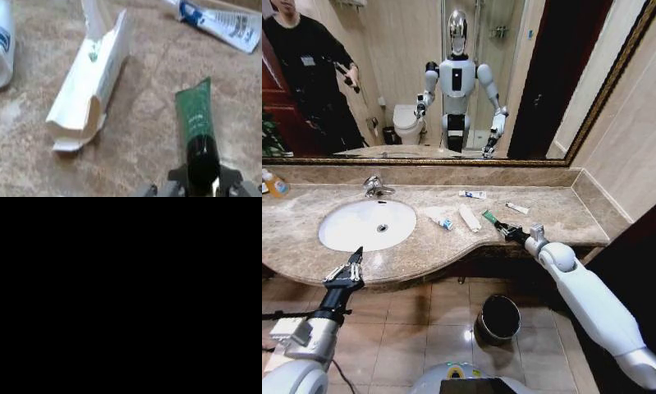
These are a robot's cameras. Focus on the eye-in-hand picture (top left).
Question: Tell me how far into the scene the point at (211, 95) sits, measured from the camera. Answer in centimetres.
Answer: That's 29.8cm.

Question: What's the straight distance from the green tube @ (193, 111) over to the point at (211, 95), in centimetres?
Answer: Approximately 6.4cm.

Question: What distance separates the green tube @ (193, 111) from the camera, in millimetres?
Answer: The camera is 243mm from the green tube @ (193, 111).

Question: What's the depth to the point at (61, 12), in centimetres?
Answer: Roughly 46.6cm from the viewpoint.

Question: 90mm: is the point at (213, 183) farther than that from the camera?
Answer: Yes.

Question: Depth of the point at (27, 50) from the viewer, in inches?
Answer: Maybe 15.3in.

